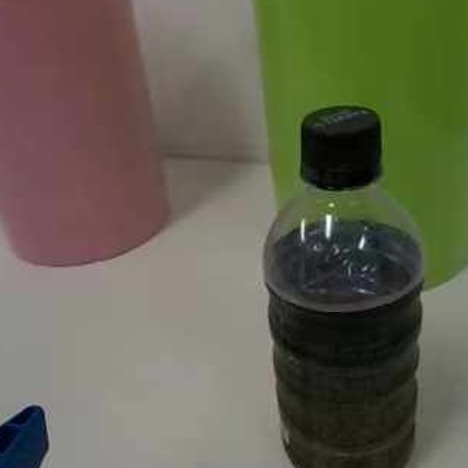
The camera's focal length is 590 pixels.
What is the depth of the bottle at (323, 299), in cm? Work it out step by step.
Actual size ≈ 6.0 cm
Opposite edges: (270, 299), (419, 299)
Size in pixels = 419 - 270 = 149 px
Depth = focal length × actual size / size in pixels = 590 × 6.0 / 149 = 23.8 cm
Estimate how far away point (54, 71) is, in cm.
41.3
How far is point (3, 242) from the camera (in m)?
0.54
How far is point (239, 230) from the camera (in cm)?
52.1
